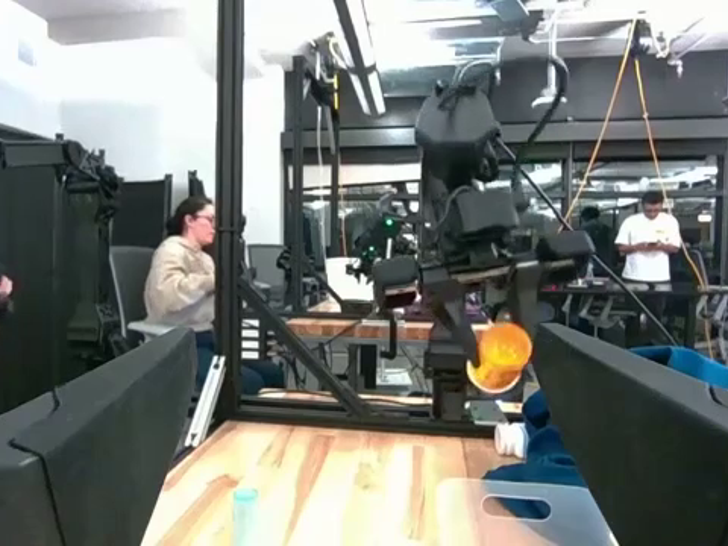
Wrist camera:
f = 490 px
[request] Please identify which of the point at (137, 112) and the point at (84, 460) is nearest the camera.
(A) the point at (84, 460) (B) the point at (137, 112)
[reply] A
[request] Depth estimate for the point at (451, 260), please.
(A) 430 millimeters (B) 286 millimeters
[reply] A
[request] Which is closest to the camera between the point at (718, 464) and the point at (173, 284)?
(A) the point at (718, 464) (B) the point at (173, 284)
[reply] A
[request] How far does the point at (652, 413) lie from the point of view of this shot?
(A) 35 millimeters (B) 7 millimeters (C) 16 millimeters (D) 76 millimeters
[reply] D
